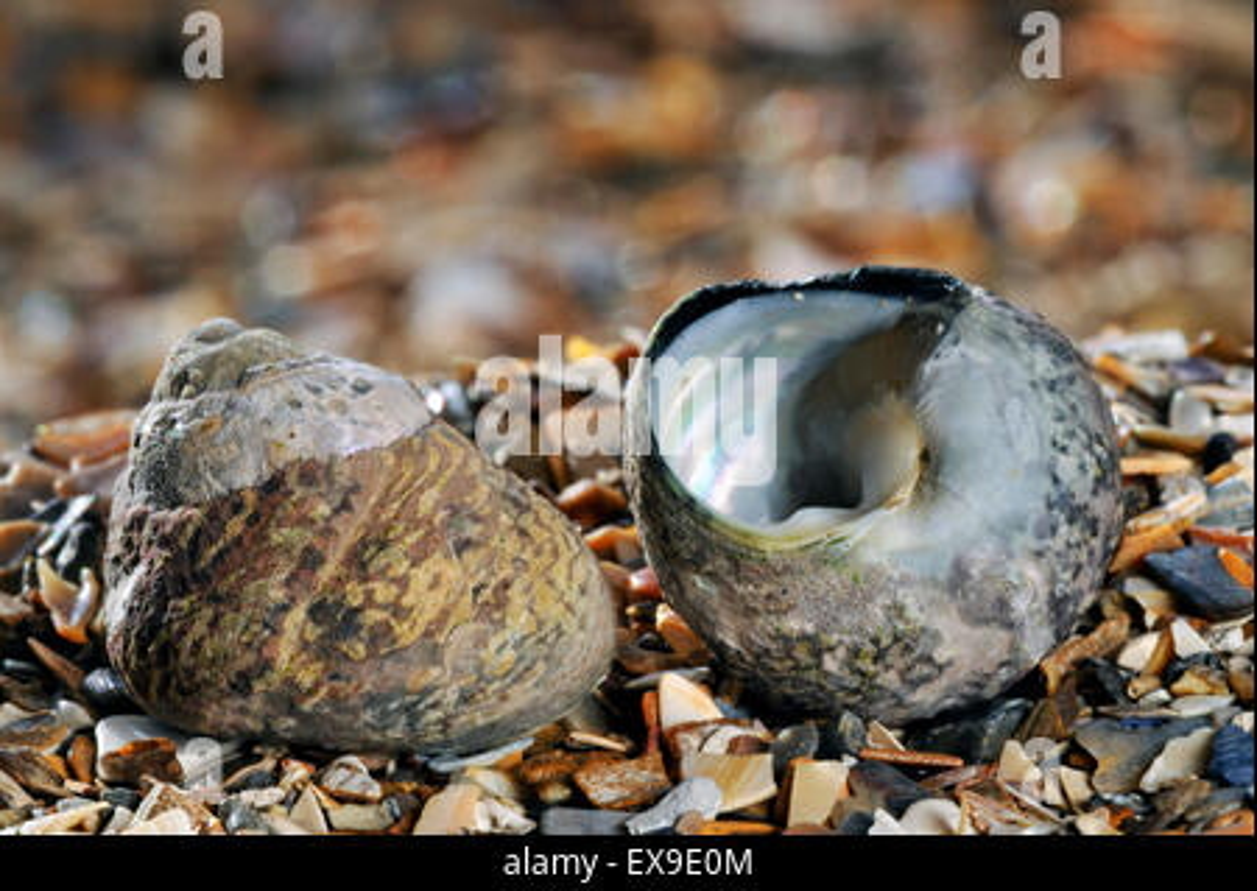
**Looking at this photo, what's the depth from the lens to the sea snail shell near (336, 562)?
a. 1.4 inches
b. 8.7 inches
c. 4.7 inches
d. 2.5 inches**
c

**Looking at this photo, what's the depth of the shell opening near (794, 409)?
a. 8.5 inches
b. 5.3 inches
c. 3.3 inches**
b

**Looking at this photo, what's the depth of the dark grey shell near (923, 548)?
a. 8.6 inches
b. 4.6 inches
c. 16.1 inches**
b

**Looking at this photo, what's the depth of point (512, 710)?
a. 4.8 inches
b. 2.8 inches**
a

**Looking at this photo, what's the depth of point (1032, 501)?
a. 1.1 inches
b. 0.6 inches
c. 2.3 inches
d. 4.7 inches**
d

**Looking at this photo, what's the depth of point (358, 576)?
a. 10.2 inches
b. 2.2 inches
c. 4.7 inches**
c

